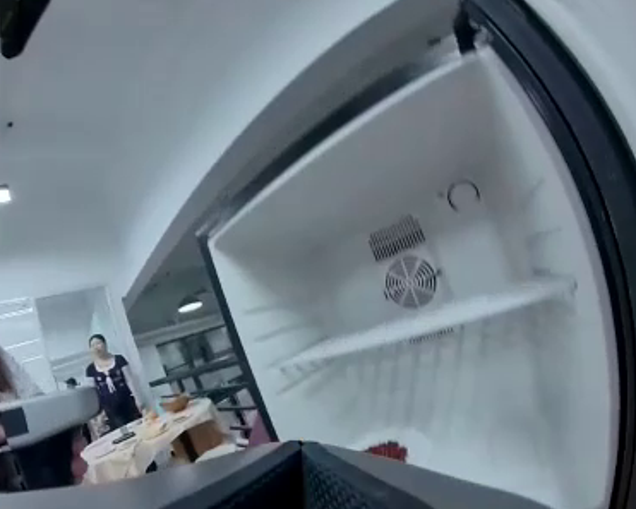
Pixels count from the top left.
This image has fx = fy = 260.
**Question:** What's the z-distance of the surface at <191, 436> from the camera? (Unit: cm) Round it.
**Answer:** 120 cm

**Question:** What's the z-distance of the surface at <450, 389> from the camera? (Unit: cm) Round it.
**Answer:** 36 cm

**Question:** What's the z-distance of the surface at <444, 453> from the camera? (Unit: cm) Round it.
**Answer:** 28 cm

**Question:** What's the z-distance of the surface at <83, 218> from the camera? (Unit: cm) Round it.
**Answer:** 266 cm

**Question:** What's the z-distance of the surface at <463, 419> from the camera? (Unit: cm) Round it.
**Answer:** 34 cm

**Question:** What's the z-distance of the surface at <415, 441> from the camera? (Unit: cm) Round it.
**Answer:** 32 cm

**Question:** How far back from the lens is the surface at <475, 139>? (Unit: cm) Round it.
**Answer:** 29 cm

